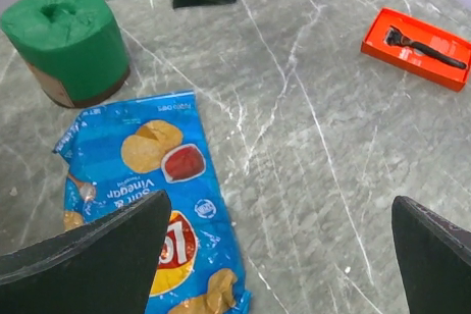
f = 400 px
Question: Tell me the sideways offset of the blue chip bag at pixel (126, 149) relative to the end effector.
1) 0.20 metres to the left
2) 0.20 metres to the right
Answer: 1)

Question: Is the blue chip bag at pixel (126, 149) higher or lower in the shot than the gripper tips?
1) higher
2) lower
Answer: 1)

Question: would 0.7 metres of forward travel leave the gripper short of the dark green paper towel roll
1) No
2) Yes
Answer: 1)

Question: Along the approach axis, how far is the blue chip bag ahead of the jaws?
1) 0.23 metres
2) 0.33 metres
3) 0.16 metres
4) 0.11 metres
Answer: 1)

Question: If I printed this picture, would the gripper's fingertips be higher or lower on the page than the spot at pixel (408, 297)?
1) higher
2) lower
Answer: 1)

